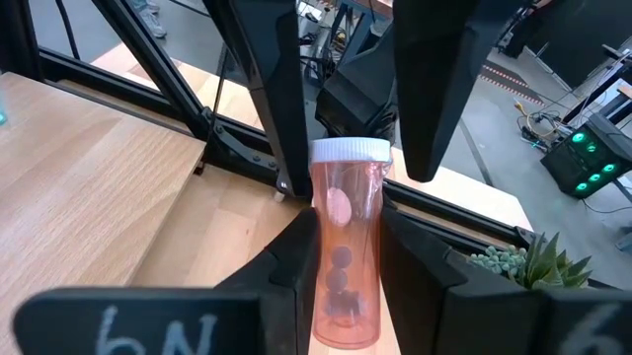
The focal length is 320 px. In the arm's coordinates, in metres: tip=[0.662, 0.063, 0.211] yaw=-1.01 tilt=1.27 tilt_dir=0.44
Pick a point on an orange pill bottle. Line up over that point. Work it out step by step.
Orange pill bottle: pixel (346, 248)
Spot straight below the gripper: (346, 229)
Gap right in the image ≈ -0.004 m
Gap up in the image ≈ -0.014 m
Image right, in the arm's axes = (cos(yaw), sin(yaw)) = (cos(-1.01), sin(-1.01)) = (0.532, -0.847)
Image up, in the arm's axes = (-sin(yaw), cos(yaw)) = (0.847, 0.532)
Move = gap right × image right + gap up × image up = -0.004 × (0.532, -0.847) + (-0.014) × (0.847, 0.532) = (-0.014, -0.004) m
Goal = tip + move = (0.662, 0.063) + (-0.014, -0.004) = (0.648, 0.059) m
Length of the move = √((-0.014)² + (-0.004)²) = 0.015 m
Lined up to begin with (within 0.02 m)? 0.015 < 0.02, so yes
